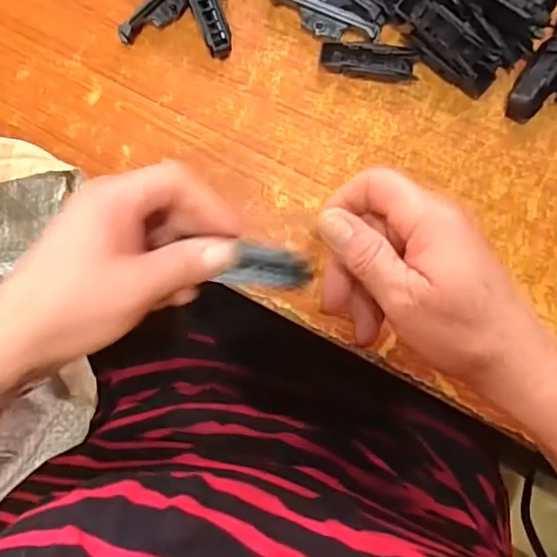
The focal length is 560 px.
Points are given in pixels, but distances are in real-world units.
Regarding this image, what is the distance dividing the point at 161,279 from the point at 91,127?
0.546 ft

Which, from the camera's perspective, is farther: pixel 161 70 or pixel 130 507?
pixel 161 70

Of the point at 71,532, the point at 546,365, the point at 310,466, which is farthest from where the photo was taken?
the point at 310,466

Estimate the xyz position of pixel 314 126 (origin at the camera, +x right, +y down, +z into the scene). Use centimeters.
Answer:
(2.4, -10.8, 38.6)

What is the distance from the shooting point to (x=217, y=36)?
375mm

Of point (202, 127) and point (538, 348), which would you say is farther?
point (202, 127)

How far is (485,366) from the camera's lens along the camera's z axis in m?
0.262

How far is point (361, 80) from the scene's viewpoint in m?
0.389

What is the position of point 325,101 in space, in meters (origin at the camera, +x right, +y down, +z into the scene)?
(0.032, -0.125, 0.388)

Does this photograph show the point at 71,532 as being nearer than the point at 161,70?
Yes

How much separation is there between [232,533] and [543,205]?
29.1cm

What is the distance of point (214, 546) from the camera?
0.780 feet

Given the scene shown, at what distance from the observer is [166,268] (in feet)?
0.897

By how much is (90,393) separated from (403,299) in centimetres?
21.4

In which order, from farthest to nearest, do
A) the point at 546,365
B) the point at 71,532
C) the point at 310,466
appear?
the point at 310,466
the point at 546,365
the point at 71,532

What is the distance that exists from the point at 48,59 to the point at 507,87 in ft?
1.062

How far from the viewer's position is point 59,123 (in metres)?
0.374

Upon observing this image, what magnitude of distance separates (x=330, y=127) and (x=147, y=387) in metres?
0.240

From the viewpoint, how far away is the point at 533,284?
0.387 m

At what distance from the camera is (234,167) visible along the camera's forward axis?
380 millimetres

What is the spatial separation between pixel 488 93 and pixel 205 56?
199 millimetres

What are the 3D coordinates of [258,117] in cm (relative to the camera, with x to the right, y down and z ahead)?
(-1.5, -11.4, 38.4)

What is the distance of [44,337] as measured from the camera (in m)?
0.242
